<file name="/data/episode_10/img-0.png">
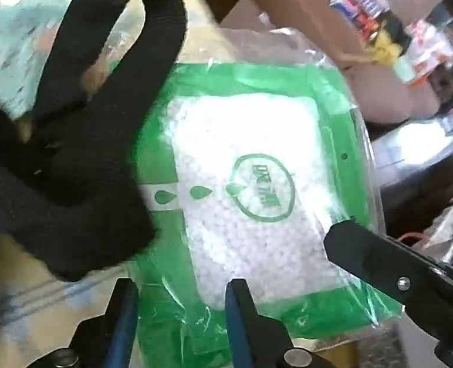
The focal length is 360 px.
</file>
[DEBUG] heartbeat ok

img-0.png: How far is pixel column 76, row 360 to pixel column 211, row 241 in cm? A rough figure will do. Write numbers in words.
Eight centimetres
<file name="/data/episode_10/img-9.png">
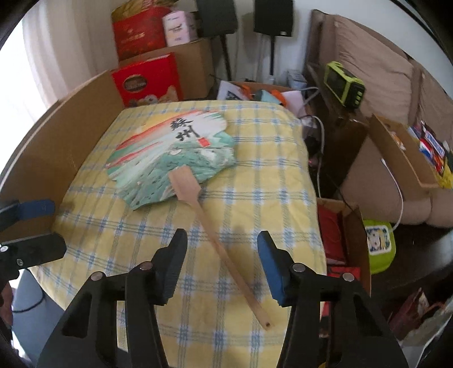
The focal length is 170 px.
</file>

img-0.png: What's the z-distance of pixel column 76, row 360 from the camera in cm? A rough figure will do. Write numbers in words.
Seven centimetres
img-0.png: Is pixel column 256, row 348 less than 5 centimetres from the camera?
No
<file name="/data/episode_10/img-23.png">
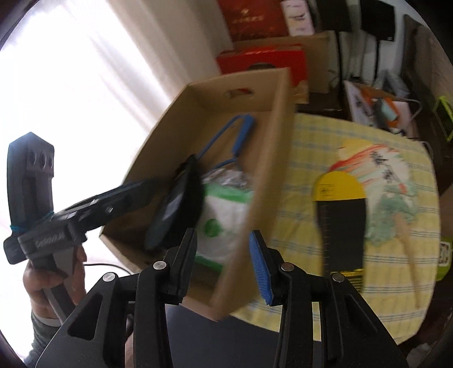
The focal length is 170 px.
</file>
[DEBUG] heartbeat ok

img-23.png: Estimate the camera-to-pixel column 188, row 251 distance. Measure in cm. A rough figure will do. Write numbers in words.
Nine centimetres
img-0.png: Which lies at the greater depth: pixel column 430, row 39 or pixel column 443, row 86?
Pixel column 443, row 86
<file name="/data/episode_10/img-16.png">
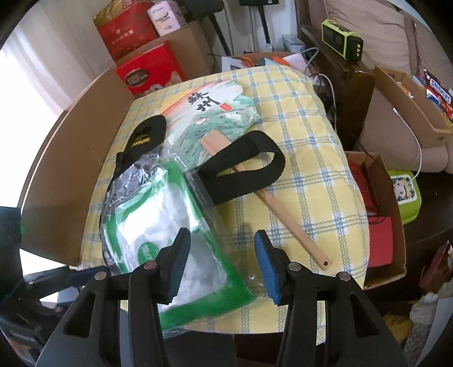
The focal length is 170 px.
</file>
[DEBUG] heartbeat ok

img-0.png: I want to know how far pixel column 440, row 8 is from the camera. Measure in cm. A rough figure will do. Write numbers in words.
Two hundred fourteen centimetres
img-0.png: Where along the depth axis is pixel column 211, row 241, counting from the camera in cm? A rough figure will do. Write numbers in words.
Fourteen centimetres
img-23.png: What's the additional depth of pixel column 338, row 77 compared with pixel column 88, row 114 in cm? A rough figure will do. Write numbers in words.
Thirty-one centimetres
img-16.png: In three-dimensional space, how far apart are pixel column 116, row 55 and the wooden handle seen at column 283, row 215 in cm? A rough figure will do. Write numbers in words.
Eighty-seven centimetres
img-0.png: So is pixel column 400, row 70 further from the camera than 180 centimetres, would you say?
No
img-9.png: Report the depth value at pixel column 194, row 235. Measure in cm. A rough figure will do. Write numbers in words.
Sixteen centimetres
